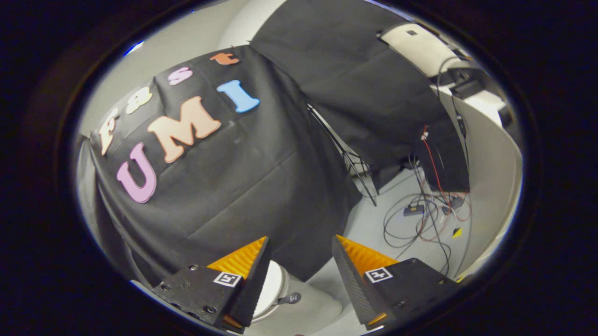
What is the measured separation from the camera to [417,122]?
58.2 centimetres

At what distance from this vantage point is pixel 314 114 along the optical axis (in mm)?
937

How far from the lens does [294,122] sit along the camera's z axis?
819 mm

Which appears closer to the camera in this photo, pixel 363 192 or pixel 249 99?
pixel 249 99

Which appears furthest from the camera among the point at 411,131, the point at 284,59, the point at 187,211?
the point at 284,59

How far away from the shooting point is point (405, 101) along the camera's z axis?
1.808 ft

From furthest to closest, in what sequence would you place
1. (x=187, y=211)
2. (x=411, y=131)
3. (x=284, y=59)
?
(x=284, y=59) > (x=411, y=131) > (x=187, y=211)

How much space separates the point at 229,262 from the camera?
82 mm

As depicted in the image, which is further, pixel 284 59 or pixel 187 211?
pixel 284 59

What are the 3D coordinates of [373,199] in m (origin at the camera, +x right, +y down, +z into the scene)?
(0.424, 0.201, 0.825)

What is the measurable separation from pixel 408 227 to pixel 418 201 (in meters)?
0.177

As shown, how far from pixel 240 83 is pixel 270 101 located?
0.968 feet

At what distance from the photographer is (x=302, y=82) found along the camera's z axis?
2.871 ft

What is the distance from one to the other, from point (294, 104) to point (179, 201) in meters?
0.911

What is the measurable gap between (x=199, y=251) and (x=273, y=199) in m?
0.512

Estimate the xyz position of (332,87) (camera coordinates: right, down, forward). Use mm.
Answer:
(183, -605, 797)

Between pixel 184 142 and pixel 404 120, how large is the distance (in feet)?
3.875

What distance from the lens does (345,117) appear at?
35.33 inches

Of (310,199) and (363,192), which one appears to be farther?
(363,192)

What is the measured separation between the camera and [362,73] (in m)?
0.622

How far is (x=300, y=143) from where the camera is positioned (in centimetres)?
80.4

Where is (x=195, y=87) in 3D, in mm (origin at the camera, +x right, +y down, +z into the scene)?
(-728, -645, 650)

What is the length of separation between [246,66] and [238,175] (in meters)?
0.992
